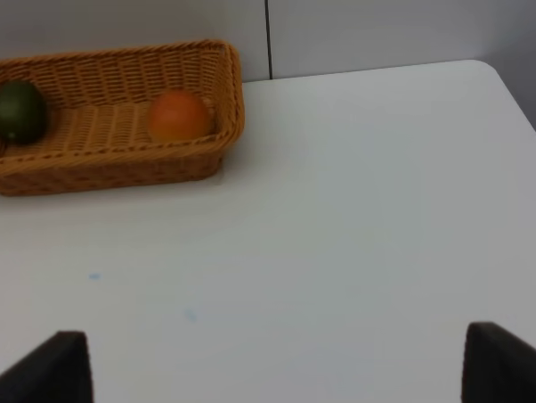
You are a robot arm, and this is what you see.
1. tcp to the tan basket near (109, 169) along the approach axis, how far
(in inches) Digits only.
15.5
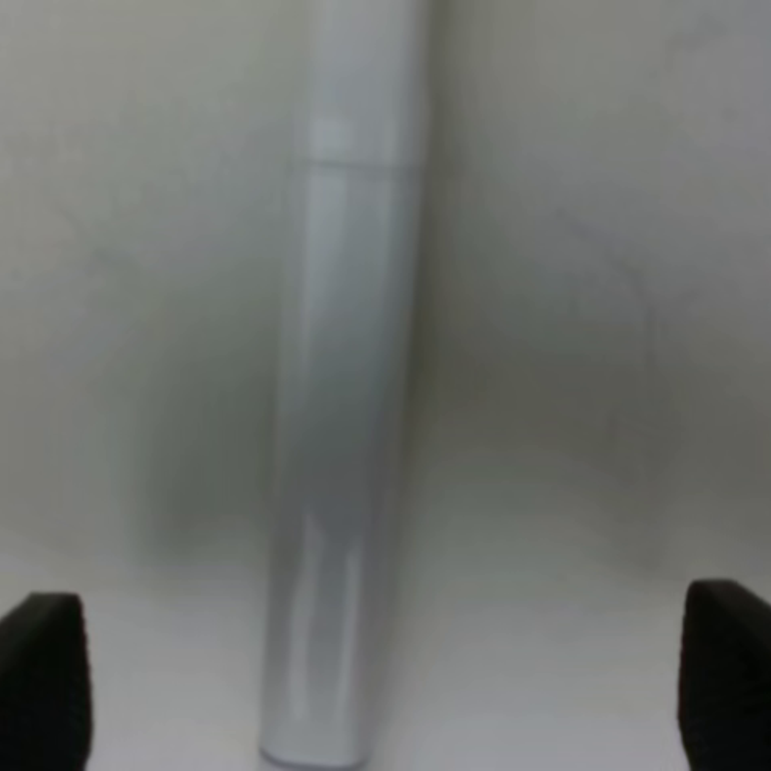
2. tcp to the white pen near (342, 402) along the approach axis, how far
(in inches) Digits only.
0.9
